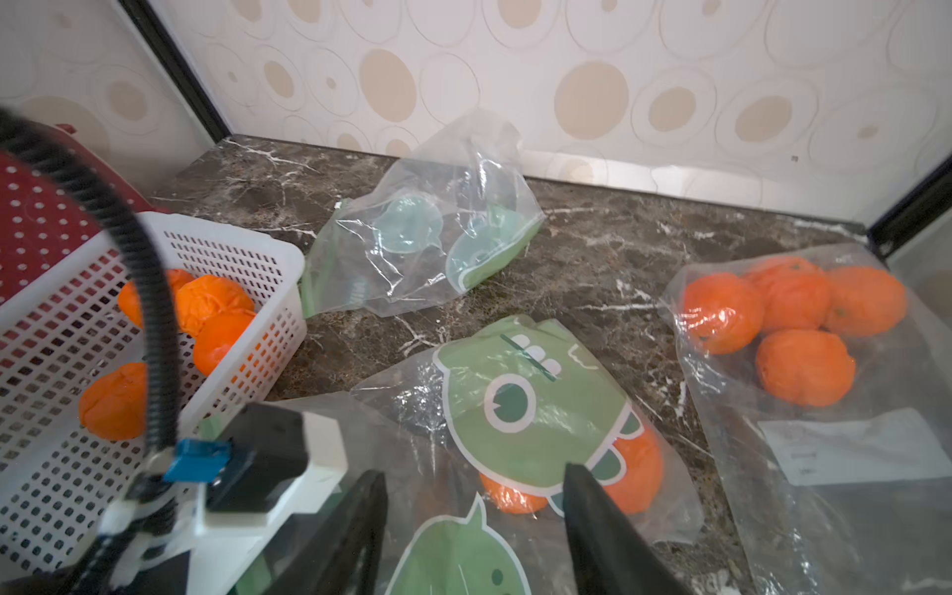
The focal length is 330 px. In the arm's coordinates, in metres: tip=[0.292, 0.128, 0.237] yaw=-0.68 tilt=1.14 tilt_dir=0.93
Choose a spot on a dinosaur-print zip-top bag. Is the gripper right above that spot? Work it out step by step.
Dinosaur-print zip-top bag: pixel (519, 412)
Spot straight below the gripper: (495, 542)
Error right in the image ≈ 0.022 m
Error up in the image ≈ 0.078 m
Image right, in the arm's axes = (cos(yaw), sin(yaw)) = (cos(-0.68), sin(-0.68)) = (0.778, -0.629)
Image up, in the arm's axes = (-sin(yaw), cos(yaw)) = (0.629, 0.778)
Move = error right * image right + error up * image up = 0.022 * (0.778, -0.629) + 0.078 * (0.629, 0.778) = (0.066, 0.047) m
Target = tip + move = (0.292, 0.128) + (0.066, 0.047) = (0.358, 0.175) m
Distance to move = sqrt(0.066^2 + 0.047^2) = 0.081 m
Lined up (within 0.02 m)? 0.081 >= 0.02, so no
